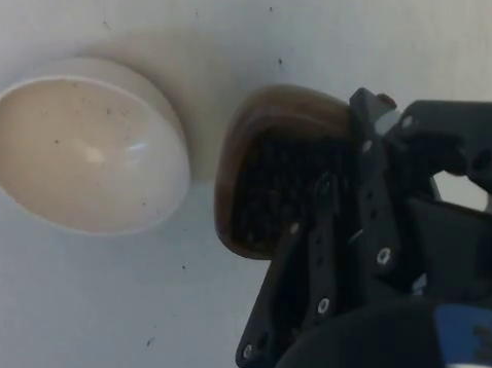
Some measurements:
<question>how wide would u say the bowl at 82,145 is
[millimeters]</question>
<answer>116</answer>
